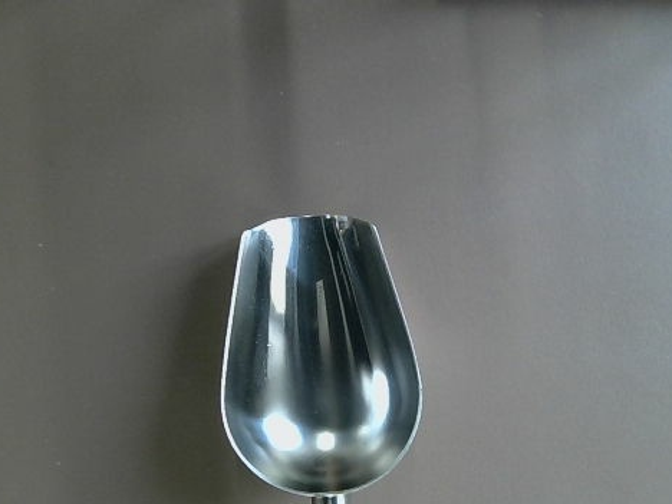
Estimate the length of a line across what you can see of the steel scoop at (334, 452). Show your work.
Real size: about 8.1 cm
Opposite edges: (236, 452), (405, 452)
Size in pixels = 405 - 236 = 169 px
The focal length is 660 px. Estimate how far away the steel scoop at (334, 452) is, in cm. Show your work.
Distance from the camera = focal length * real size / size in pixels = 660 * 8.1 / 169 = 31.6 cm
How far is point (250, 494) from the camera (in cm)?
36.1
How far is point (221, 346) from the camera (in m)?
0.361
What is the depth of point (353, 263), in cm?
33.9
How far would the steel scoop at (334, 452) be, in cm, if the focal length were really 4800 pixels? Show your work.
Distance from the camera = focal length * real size / size in pixels = 4800 * 8.1 / 169 = 230.1 cm
